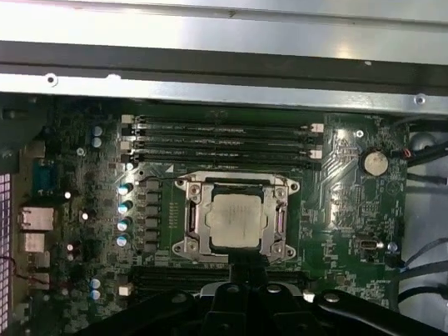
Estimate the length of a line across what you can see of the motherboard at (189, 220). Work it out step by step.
Actual size ~ 30.5 cm
Endpoints: (22, 214), (402, 229)
Apparent size = sqrt((402 - 22)**2 + (229 - 214)**2) = 380 px
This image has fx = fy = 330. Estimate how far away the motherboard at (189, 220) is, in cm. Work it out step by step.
Distance from the camera = focal length * actual size / apparent size = 330 * 30.5 / 380 = 26.5 cm
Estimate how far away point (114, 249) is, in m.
0.28
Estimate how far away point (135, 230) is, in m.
0.28
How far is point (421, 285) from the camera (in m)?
0.30
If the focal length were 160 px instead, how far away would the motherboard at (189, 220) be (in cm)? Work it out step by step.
Distance from the camera = focal length * actual size / apparent size = 160 * 30.5 / 380 = 12.8 cm
